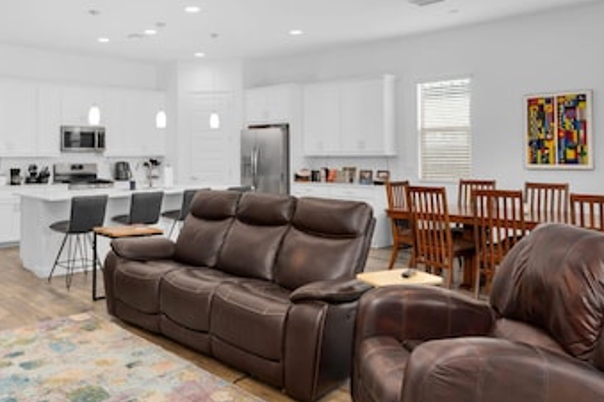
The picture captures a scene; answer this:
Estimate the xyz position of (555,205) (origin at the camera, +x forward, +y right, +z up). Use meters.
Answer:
(5.78, 2.37, -0.01)

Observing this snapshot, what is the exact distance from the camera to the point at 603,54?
6207 mm

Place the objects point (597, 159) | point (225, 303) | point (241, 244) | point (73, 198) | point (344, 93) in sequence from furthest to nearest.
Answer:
point (344, 93)
point (597, 159)
point (73, 198)
point (241, 244)
point (225, 303)

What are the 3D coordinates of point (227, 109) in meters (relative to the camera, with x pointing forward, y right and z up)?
(9.10, -1.25, 1.53)

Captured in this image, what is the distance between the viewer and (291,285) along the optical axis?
3620 millimetres

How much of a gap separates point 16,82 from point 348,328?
6.37 metres

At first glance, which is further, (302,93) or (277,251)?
(302,93)

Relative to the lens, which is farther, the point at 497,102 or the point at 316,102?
the point at 316,102

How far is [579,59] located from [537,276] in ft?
15.0

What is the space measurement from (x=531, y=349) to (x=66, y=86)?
760 cm

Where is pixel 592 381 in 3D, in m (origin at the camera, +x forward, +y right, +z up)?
(1.98, 0.89, -0.55)

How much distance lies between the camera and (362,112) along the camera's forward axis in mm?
7886

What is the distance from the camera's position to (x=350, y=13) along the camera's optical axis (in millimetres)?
6225

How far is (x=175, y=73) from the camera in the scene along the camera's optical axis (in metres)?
9.12

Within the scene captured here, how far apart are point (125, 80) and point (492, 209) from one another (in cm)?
640

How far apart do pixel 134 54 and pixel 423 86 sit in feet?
14.3

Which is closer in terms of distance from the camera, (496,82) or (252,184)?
(496,82)

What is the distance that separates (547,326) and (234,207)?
2.32 metres

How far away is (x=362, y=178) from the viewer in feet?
27.0

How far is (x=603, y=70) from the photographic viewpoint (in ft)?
20.4

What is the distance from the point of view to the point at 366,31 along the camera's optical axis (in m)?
7.21

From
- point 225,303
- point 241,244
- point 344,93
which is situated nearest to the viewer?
point 225,303

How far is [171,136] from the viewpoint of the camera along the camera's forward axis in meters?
9.30
